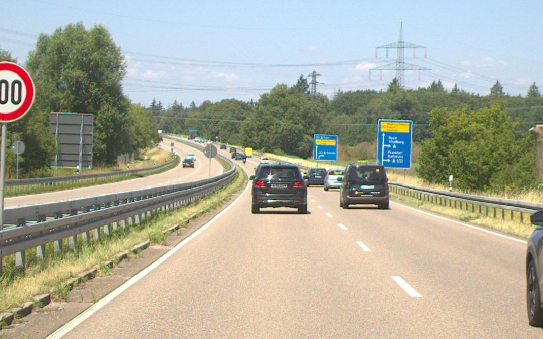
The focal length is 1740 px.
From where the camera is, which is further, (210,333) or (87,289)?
(87,289)

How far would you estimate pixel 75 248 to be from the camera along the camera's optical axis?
27.0 meters

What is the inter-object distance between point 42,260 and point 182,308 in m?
6.11

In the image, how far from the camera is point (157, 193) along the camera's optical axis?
1741 inches

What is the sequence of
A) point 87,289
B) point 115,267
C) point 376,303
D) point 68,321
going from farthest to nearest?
point 115,267, point 87,289, point 376,303, point 68,321

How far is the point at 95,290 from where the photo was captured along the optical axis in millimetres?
21735

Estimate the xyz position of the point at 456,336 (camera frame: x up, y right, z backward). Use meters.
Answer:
(-1.52, 1.70, -15.86)

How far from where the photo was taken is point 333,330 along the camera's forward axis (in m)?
16.4

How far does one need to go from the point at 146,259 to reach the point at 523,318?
11.5 m

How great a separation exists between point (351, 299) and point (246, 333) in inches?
168

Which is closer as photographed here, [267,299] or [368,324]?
[368,324]

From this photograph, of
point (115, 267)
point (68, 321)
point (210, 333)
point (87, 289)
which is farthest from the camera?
point (115, 267)

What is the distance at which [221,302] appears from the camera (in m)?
20.0

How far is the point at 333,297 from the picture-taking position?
20.7 metres

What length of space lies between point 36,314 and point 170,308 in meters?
1.97

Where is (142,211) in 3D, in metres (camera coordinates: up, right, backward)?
(-0.89, -2.78, -37.50)

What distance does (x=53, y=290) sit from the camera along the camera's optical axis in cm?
1967

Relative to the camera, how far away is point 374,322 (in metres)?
17.4

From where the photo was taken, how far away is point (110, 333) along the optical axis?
16.0 meters

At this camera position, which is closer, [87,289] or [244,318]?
[244,318]

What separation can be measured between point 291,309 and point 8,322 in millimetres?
4672

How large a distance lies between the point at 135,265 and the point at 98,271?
3.43m

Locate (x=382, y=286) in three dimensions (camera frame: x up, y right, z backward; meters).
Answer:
(-1.52, 1.46, -22.86)
